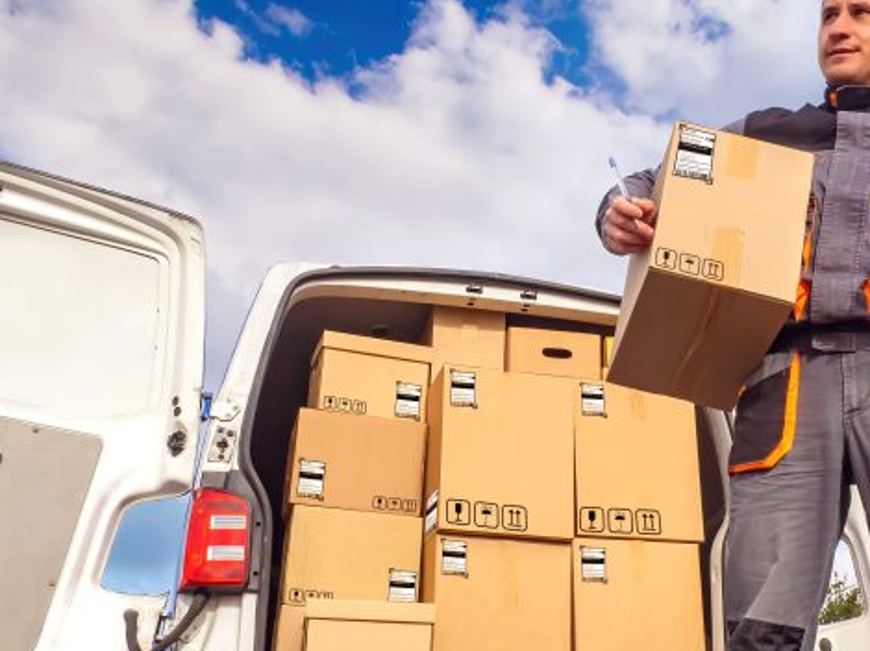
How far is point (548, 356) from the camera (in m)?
4.484
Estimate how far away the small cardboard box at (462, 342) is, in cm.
444.5
